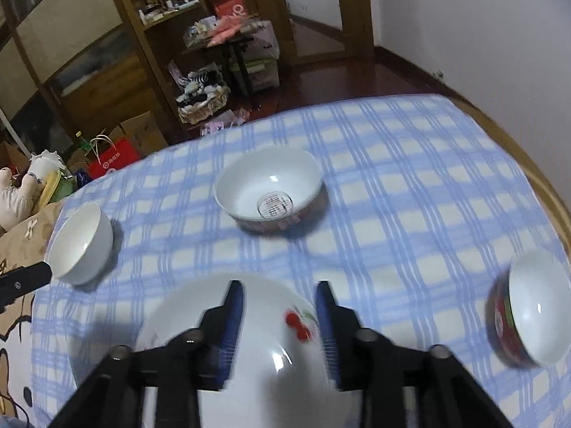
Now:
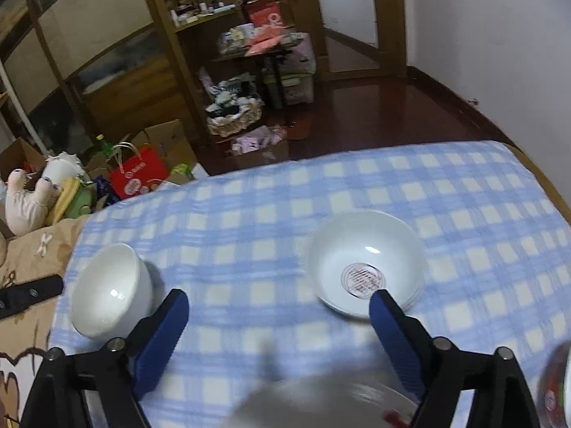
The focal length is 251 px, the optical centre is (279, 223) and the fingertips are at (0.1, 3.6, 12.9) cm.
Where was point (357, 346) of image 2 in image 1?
[263, 256]
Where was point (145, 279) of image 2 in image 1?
[106, 229]
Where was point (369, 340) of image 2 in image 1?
[276, 251]
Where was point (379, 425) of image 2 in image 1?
[282, 329]
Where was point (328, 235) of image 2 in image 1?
[239, 171]
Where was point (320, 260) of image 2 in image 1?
[236, 190]
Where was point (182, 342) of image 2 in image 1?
[131, 271]
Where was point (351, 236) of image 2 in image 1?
[261, 170]
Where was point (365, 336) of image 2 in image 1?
[272, 248]
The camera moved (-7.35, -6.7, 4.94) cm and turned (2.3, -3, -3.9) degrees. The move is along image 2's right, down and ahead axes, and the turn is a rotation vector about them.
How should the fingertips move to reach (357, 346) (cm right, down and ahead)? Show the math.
Match in image 1: (263, 256)
Lens distortion: too large to triangulate
Estimated depth ≈ 19.4 cm
Right of the camera ≈ 6.8 cm
Down from the camera ≈ 10.8 cm
From the fingertips = (right, down, depth) - fingertips = (6.8, 10.8, 19.4) - (0.1, 3.6, 12.9) = (6.7, 7.2, 6.5) cm
If I closed now, would that point be between the fingertips? no
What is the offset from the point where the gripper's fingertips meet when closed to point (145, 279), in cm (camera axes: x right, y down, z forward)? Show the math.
Match in image 1: (106, 229)
Lens distortion: too large to triangulate
Estimated depth ≈ 26.0 cm
Right of the camera ≈ -15.8 cm
Down from the camera ≈ 6.5 cm
From the fingertips = (right, down, depth) - fingertips = (-15.8, 6.5, 26.0) - (0.1, 3.6, 12.9) = (-15.9, 2.9, 13.1) cm
If I closed now, would that point be between the fingertips? no
